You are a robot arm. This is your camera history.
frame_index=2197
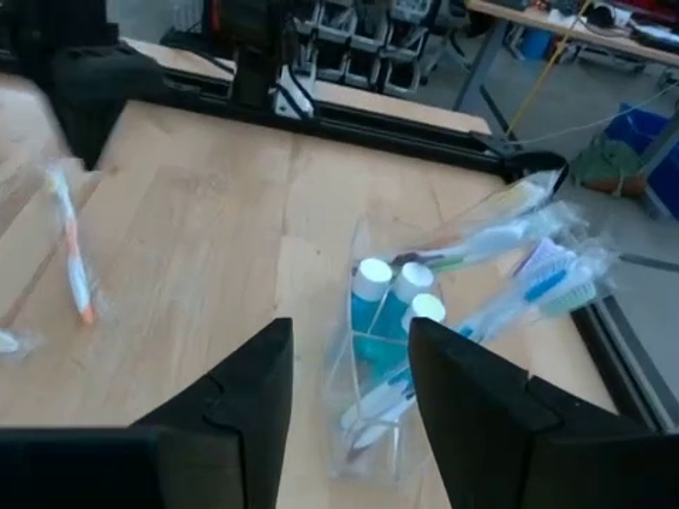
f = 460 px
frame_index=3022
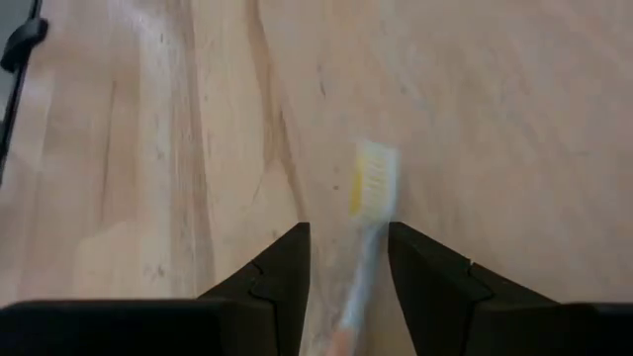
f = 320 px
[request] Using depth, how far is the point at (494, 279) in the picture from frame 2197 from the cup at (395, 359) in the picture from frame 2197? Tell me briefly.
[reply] Approximately 23.7 cm.
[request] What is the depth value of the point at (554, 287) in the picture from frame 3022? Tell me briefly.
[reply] 9.6 cm, roughly.
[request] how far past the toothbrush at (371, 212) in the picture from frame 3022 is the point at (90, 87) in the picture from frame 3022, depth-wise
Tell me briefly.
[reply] 13.7 cm more distance.
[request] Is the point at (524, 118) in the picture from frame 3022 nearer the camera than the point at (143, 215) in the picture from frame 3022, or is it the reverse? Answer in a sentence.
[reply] It's the point at (524, 118) in the picture from frame 3022.
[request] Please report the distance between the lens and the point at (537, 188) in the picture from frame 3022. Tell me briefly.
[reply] Depth: 10.7 cm.
